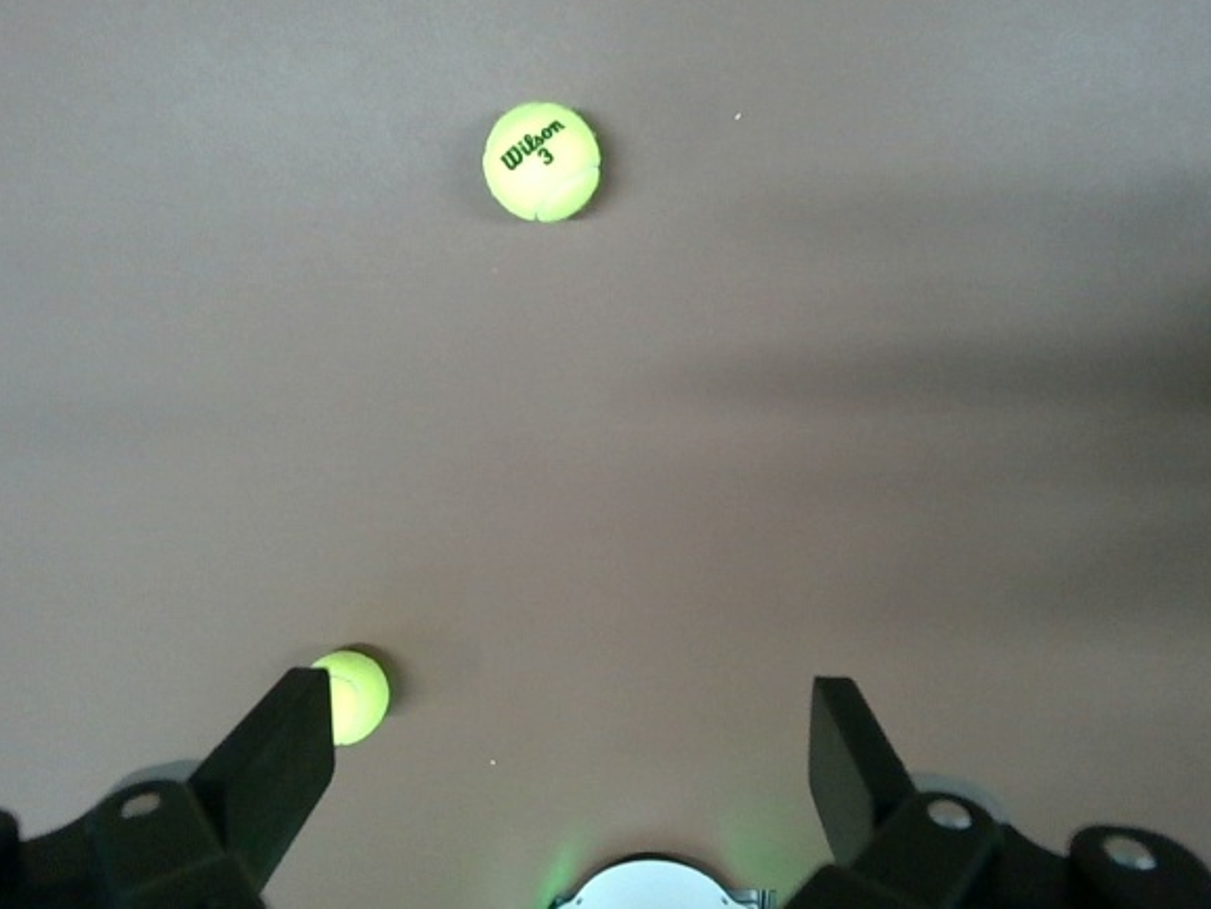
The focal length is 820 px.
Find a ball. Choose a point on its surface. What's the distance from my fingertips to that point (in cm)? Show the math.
Where the fingertips would meet: pixel (572, 722), depth ≈ 16.4 cm
Ball: pixel (540, 162), depth ≈ 45.7 cm
Ahead = object depth − fingertip depth = 45.7 − 16.4 = 29.3 cm
Right of the fingertips ≈ -3.6 cm
Down from the fingertips ≈ -20.4 cm
Straight-line distance = √(ahead² + right² + down²) = √(29.3² + (-3.6)² + (-20.4)²) = 35.9 cm
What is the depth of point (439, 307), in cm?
54.8
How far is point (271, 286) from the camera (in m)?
0.547
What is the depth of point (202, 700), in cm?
65.6
